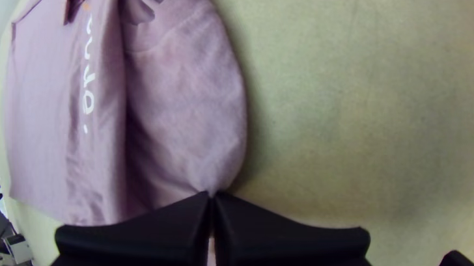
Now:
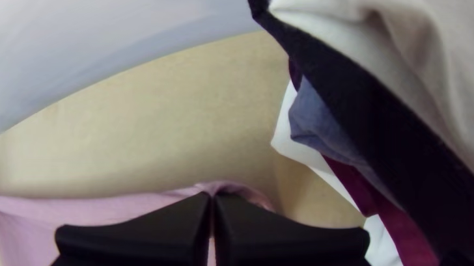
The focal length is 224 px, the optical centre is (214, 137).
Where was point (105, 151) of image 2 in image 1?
out of view
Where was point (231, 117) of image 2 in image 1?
out of view
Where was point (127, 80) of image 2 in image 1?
out of view
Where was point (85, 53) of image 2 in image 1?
out of view
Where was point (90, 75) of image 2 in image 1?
out of view
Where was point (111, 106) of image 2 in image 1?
out of view
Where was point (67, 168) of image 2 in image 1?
out of view
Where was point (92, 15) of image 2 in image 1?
out of view
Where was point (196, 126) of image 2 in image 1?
out of view
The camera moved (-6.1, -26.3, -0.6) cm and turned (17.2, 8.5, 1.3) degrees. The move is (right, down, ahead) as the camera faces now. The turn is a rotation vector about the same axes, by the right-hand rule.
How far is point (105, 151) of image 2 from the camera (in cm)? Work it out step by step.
Same point in image 1: out of view, so can't triangulate
Depth ≈ 21.7 cm
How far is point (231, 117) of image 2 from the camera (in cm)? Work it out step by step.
Same point in image 1: out of view, so can't triangulate
Depth ≈ 18.2 cm
